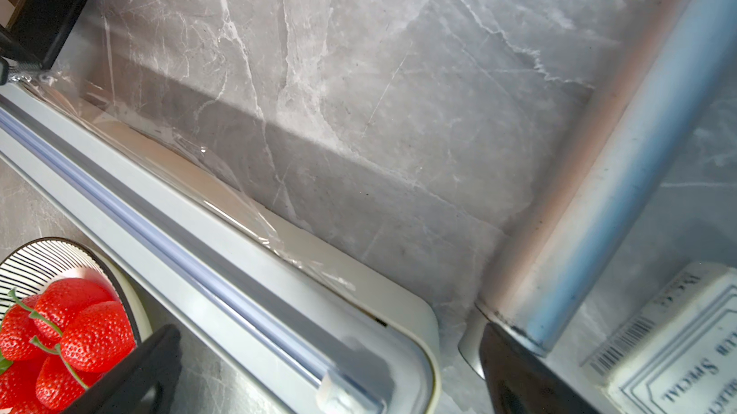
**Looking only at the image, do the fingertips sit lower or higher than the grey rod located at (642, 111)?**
lower

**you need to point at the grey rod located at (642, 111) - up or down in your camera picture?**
up

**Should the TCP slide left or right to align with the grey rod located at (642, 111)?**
right

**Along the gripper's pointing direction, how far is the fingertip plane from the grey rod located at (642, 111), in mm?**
51mm

